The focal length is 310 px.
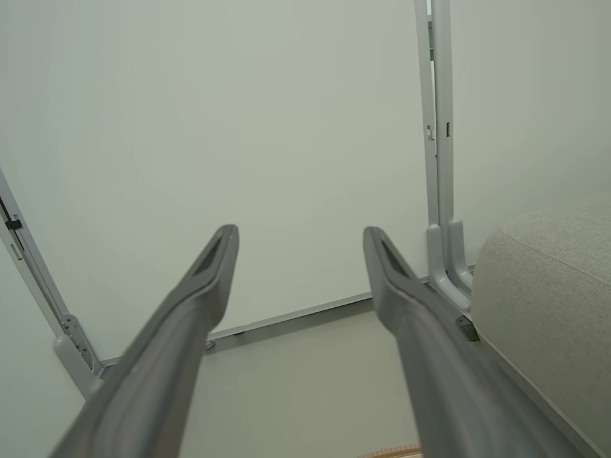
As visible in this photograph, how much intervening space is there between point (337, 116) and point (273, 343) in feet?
2.056

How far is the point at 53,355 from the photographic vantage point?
60.6cm

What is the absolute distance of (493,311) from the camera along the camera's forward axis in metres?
0.581

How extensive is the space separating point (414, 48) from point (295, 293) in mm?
663

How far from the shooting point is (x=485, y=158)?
0.823 metres

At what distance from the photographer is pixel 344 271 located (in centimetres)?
85.7

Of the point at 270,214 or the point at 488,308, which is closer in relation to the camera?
the point at 488,308

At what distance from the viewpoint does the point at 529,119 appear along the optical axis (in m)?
0.811

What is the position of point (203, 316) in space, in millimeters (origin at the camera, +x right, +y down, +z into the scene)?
(-25, 22, 77)

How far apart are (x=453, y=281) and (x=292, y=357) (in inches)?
19.63

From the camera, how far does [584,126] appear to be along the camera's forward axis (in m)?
0.852

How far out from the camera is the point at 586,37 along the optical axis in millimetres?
767

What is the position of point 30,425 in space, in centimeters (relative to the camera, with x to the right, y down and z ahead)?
(-48.6, 35.0, 51.4)

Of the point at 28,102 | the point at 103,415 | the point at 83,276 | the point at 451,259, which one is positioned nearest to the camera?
the point at 103,415

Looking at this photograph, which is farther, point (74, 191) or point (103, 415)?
point (74, 191)

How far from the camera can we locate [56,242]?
680 millimetres

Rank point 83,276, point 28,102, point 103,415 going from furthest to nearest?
point 83,276 → point 28,102 → point 103,415

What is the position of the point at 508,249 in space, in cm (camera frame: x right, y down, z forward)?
(34.9, 3.5, 54.9)

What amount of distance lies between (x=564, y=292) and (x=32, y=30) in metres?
1.004

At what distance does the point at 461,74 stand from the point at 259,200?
1.855 ft

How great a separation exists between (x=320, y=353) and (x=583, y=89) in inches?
38.68

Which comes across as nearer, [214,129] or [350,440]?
[350,440]

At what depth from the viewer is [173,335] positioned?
6.7 cm
